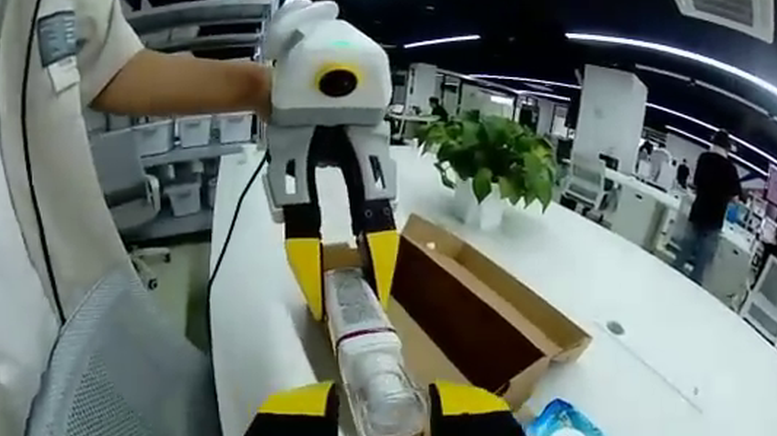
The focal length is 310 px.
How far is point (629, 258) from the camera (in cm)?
68.7
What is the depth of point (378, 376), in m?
0.106
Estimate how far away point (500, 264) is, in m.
0.605
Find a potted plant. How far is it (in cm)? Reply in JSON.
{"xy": [493, 161], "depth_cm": 65.2}
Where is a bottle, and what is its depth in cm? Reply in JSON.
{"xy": [389, 409], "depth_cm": 9.6}
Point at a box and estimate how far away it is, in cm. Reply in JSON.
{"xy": [471, 324], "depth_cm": 34.8}
